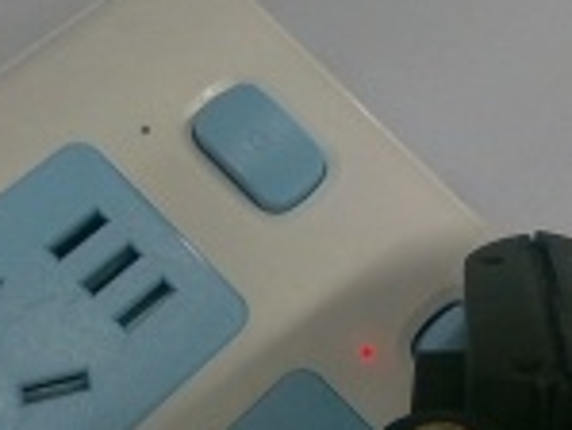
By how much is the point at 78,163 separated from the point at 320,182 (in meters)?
0.03

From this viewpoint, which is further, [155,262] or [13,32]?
[13,32]

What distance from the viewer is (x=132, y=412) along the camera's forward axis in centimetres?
10.6

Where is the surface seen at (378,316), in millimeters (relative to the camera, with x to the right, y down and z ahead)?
(12, 14, 110)

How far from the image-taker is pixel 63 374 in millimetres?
108

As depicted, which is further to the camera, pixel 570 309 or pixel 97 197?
pixel 97 197

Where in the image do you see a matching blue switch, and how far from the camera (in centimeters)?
(259, 143), 11.6 centimeters

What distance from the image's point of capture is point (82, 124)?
0.389 feet

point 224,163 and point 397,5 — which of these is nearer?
point 224,163

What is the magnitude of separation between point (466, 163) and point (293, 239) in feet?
0.16

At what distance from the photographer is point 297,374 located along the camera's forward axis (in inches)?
4.22

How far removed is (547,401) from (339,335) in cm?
3.9

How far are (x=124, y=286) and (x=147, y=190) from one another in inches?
0.52

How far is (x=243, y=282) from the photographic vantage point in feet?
0.37

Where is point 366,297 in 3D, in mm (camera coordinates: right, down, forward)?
(11, 11, 111)

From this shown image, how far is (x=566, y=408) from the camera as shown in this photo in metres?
0.07

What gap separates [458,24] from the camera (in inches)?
6.18

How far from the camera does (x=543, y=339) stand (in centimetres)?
8.0
